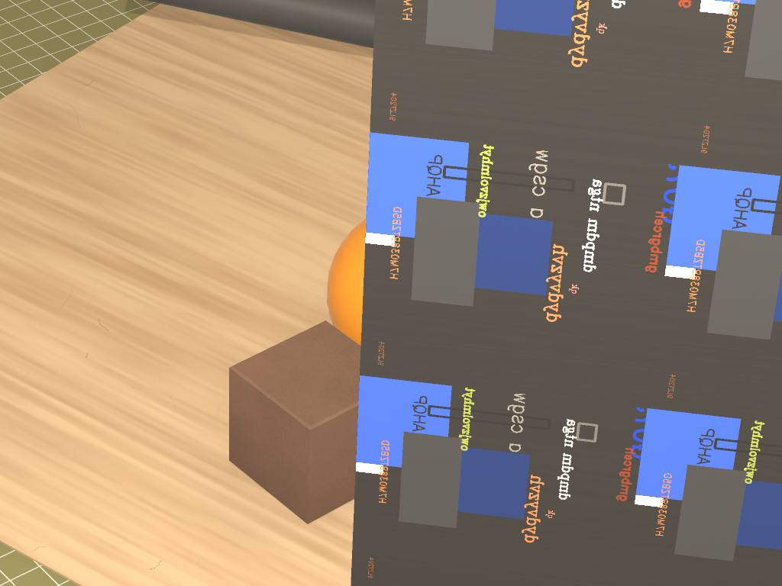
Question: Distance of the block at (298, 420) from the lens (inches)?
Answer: It's roughly 32.3 in from the lens.

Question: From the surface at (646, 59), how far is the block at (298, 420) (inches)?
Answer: I'd say 9.8 in.

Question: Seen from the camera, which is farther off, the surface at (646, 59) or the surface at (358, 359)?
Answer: The surface at (358, 359).

